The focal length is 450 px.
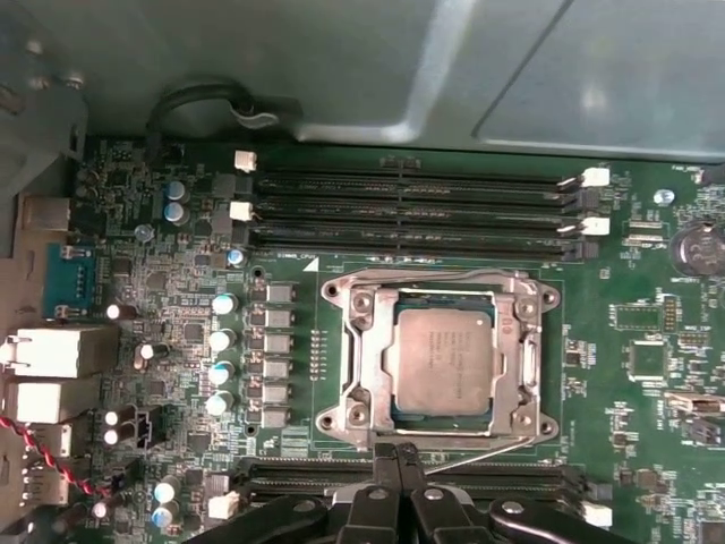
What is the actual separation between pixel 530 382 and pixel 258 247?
4.99 inches

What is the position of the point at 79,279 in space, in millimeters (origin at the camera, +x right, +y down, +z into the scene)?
(-117, 0, 185)

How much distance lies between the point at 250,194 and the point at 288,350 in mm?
65

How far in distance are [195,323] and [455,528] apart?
5.55 inches

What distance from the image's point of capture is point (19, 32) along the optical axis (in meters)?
0.119

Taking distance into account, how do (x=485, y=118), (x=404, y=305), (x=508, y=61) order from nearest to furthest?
(x=508, y=61)
(x=485, y=118)
(x=404, y=305)

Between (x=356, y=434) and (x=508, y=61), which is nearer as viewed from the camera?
(x=508, y=61)

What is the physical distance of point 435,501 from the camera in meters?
0.099

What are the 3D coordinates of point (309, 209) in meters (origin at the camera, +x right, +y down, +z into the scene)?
(-0.022, -0.030, 0.194)

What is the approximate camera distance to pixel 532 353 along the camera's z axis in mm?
187

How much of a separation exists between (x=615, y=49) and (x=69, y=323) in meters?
0.217

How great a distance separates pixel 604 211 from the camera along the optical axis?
0.198 m

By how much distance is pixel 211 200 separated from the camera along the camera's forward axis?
19.3 cm

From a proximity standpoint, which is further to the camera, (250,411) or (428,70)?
(250,411)

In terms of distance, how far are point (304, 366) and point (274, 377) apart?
0.043 ft

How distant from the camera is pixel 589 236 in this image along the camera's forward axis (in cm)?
18.4

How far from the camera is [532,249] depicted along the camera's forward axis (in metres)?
0.193

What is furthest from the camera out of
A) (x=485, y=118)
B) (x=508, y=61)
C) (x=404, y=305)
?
(x=404, y=305)

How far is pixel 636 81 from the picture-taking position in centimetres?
13.7

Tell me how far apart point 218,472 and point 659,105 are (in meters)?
0.218

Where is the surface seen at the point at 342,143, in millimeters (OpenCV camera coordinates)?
(-8, -60, 199)

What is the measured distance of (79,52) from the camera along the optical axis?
131mm
